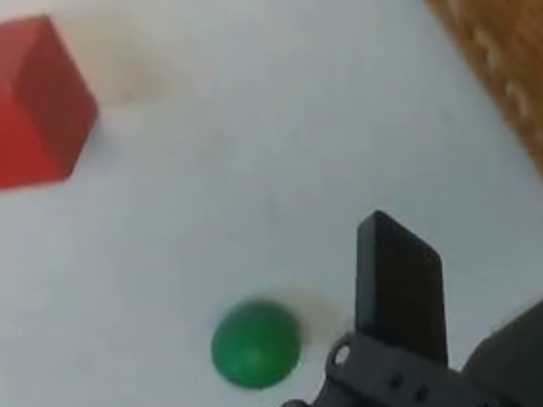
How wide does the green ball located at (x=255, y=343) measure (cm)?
4.3 centimetres or so.

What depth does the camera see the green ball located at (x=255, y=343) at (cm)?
55.8 centimetres, roughly.

